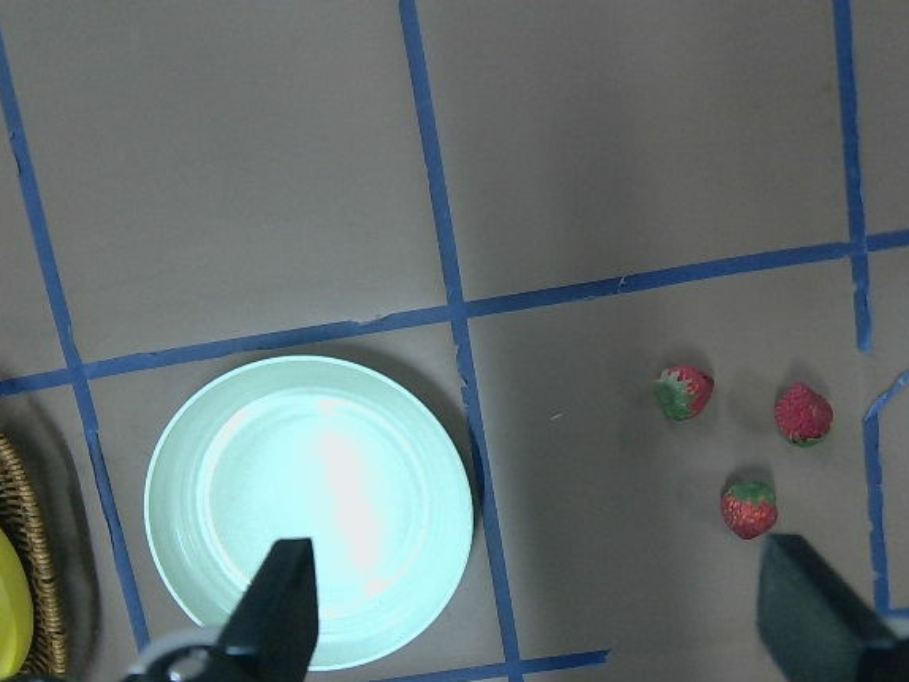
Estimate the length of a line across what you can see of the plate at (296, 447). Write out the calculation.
Actual span ≈ 19.7 cm
Edge pixels: (156, 445), (462, 567)
Span in pixels = √((462 − 156)² + (567 − 445)²) = 329 px
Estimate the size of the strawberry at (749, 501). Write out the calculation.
Actual span ≈ 3.4 cm
Edge pixels: (749, 481), (749, 538)
Span in pixels = 538 − 481 = 57 px
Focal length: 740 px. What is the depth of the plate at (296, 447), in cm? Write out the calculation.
Distance from the camera = focal length × actual span / span in pixels = 740 × 19.7 / 329 = 44.3 cm
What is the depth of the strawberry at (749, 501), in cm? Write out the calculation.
Distance from the camera = focal length × actual span / span in pixels = 740 × 3.4 / 57 = 44.1 cm
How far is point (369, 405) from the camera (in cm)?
44.5
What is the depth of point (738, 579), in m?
0.473
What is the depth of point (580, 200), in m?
0.431
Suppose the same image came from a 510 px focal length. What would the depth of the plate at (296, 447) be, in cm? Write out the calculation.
Distance from the camera = focal length × actual span / span in pixels = 510 × 19.7 / 329 = 30.5 cm
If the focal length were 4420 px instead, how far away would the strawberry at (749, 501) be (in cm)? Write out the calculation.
Distance from the camera = focal length × actual span / span in pixels = 4420 × 3.4 / 57 = 263.6 cm
